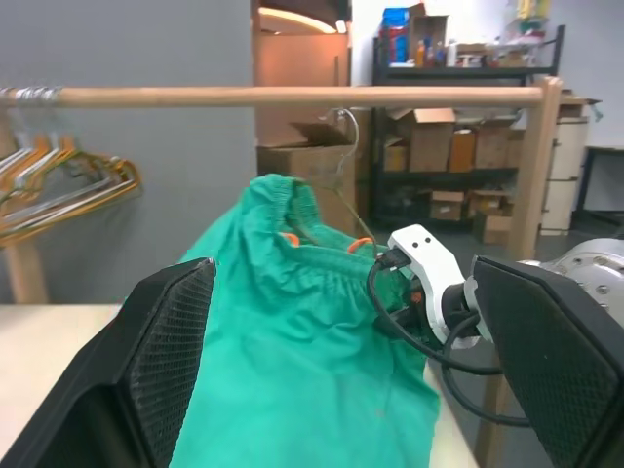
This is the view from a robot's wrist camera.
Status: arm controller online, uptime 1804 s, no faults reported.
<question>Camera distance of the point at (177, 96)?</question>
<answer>56.0cm or so.</answer>
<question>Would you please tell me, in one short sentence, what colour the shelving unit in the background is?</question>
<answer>The shelving unit is black.</answer>
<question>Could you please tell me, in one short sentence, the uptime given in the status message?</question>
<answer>The uptime given is 1804 s.</answer>
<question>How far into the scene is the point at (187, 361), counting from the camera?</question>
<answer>Its depth is about 8.3cm.</answer>
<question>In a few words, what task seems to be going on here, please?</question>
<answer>Hanging clothing on a rack</answer>
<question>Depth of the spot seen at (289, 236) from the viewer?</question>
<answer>44.0cm, roughly.</answer>
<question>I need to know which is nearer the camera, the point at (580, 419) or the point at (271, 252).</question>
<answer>The point at (580, 419) is closer to the camera.</answer>
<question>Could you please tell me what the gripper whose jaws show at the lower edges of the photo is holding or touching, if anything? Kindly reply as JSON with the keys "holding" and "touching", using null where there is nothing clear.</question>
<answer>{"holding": null, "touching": "green fabric"}</answer>
